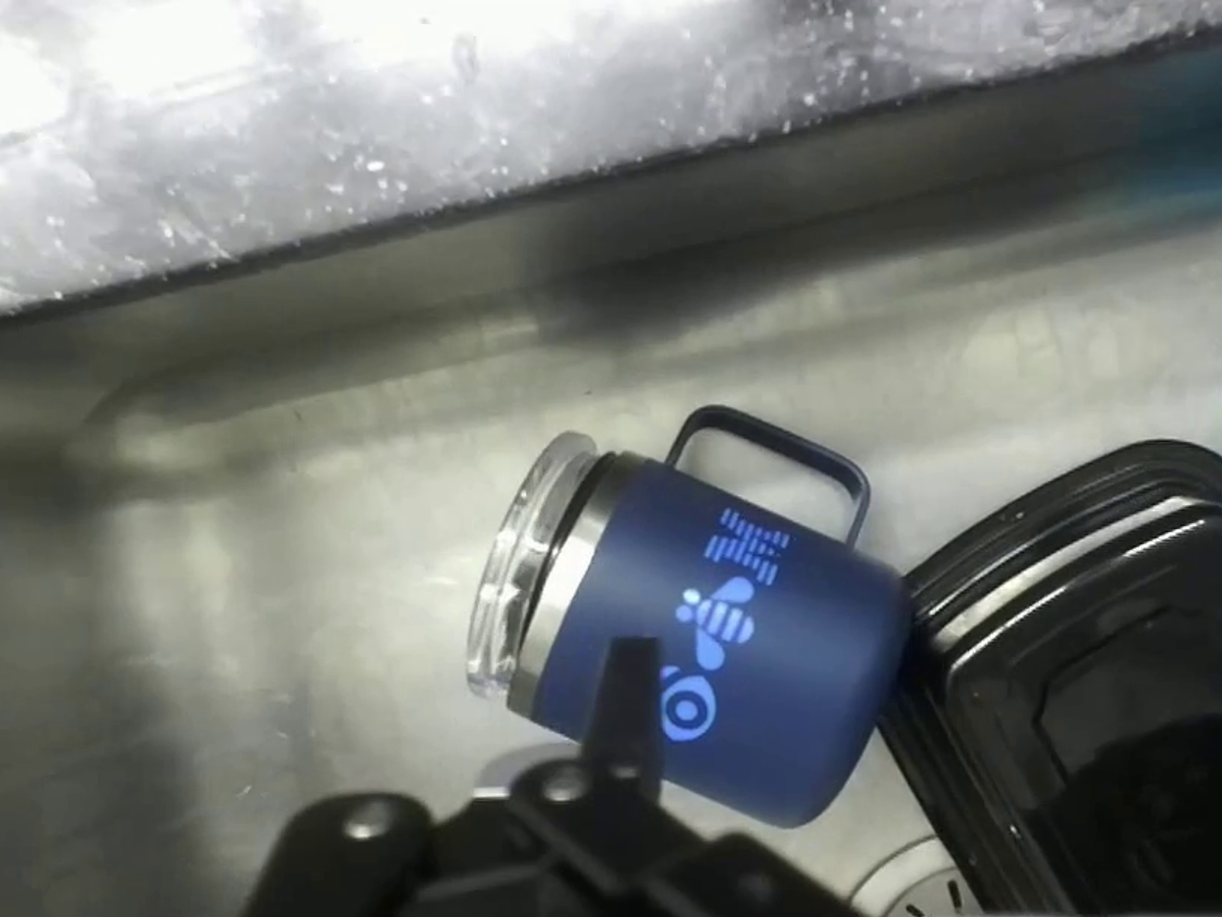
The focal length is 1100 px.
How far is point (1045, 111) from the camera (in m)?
0.266
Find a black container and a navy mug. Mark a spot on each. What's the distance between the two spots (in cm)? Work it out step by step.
Black container: pixel (1072, 726), depth ≈ 34.3 cm
Navy mug: pixel (638, 553), depth ≈ 30.3 cm
Difference across the image ≈ 14.1 cm
Depth difference = 34.3 - 30.3 = 4.0 cm
Distance = sqrt(difference across the image^2 + depth difference^2) = sqrt(14.1^2 + 4.0^2) = 14.7 cm
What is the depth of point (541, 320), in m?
0.379
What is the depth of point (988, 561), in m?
0.361
